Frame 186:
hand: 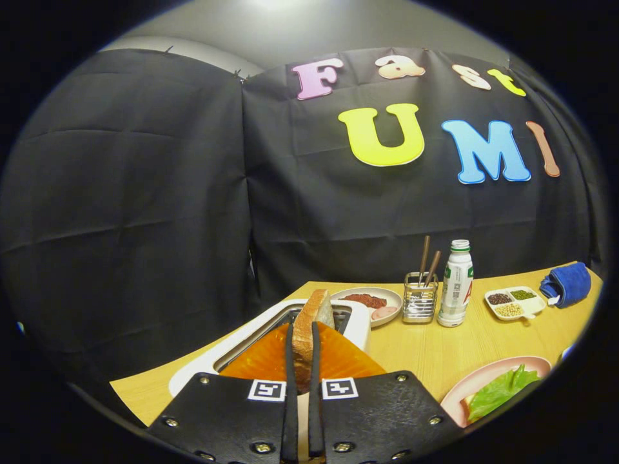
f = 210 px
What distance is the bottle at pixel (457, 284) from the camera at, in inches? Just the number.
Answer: 12.4
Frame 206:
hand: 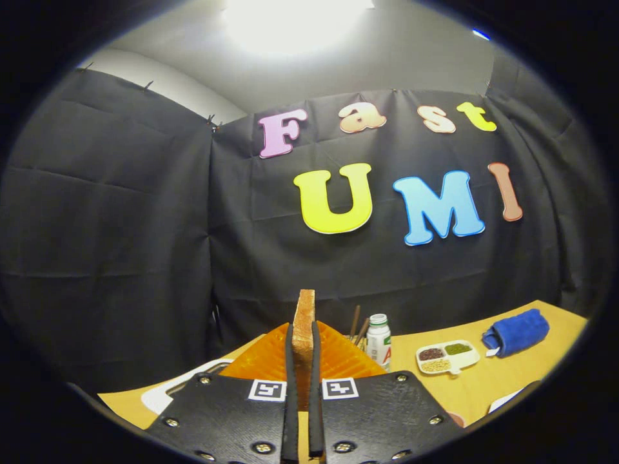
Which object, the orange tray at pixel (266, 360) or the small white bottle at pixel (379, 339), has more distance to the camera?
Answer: small white bottle
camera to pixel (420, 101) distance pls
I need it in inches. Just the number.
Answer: 29.9
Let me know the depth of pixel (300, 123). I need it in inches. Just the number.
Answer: 36.6
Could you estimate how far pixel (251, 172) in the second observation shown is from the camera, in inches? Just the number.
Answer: 37.4
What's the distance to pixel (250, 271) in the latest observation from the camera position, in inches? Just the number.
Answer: 33.5
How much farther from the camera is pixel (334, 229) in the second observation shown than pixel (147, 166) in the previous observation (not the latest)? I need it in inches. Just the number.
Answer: 11.0
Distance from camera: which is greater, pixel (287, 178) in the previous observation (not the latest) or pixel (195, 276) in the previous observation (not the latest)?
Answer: pixel (287, 178) in the previous observation (not the latest)
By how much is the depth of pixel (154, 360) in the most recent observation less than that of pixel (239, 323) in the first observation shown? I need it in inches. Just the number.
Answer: 12.2
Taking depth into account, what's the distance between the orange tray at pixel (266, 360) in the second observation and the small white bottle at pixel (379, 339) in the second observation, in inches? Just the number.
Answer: 14.5
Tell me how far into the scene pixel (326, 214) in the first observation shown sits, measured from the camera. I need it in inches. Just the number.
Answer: 30.4
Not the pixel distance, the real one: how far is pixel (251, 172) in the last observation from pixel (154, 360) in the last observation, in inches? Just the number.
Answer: 41.8
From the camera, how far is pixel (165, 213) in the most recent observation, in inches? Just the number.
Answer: 28.8
